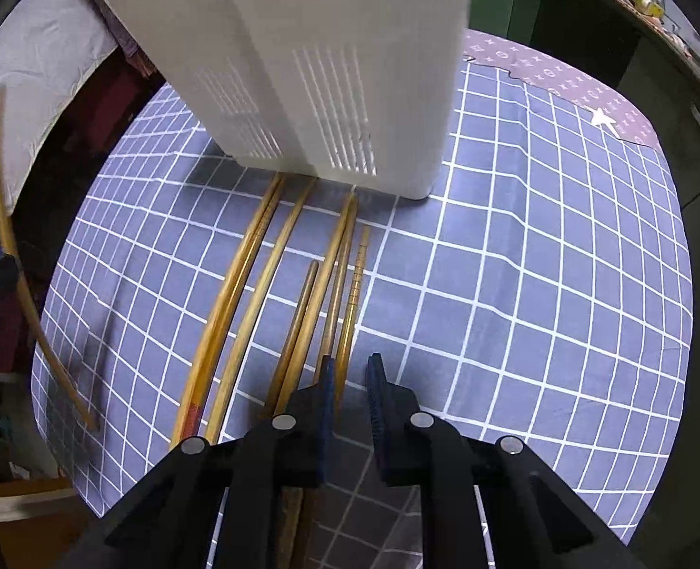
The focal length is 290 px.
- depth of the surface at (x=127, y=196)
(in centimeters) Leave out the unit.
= 20.3
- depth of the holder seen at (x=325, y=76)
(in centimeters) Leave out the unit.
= 8.7
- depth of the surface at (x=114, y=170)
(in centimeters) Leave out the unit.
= 22.2
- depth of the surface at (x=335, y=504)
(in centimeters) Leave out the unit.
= 12.0
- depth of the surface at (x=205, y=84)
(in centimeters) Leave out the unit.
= 10.1
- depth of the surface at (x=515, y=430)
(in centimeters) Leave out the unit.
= 11.8
